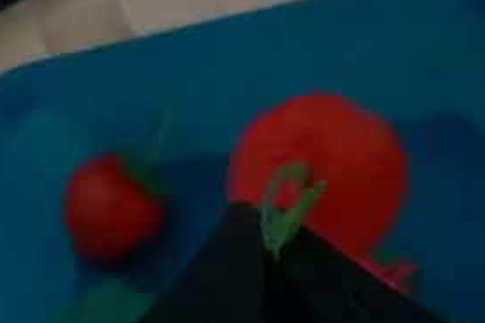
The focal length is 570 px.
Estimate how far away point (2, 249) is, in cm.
19.4
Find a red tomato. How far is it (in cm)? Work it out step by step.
Pixel: (113, 210)
Edges: (73, 178), (139, 247)
Size in pixels = sqrt((139 - 73)**2 + (247 - 178)**2) = 95 px
True size ~ 3.6 cm
Distance from the camera = focal length * true size / size in pixels = 570 * 3.6 / 95 = 21.6 cm
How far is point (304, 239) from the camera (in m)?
0.088
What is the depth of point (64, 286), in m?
0.224
